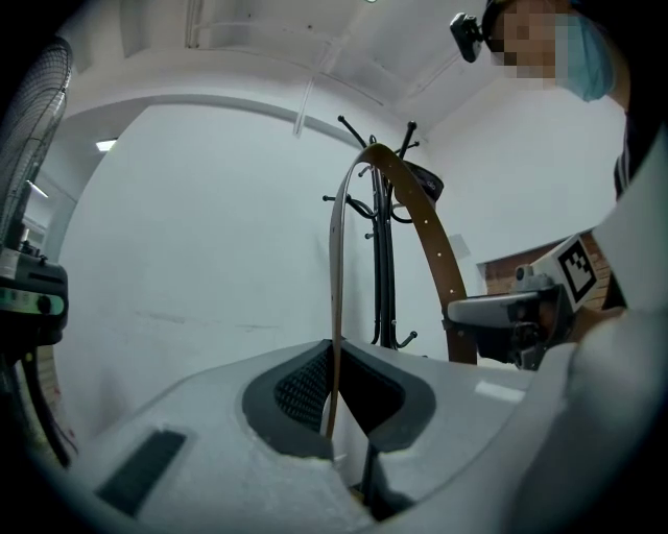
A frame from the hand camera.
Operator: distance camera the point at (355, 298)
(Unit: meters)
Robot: approx. 0.642 meters
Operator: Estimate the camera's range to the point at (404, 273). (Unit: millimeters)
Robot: approx. 795 millimeters
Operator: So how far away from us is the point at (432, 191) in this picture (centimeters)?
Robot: approx. 33.4 centimeters
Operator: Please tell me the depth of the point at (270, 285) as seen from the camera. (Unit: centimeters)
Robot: approx. 51.3 centimeters
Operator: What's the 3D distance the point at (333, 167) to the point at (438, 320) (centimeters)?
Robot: approx. 109.0 centimeters
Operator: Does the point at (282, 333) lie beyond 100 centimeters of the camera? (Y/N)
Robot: N
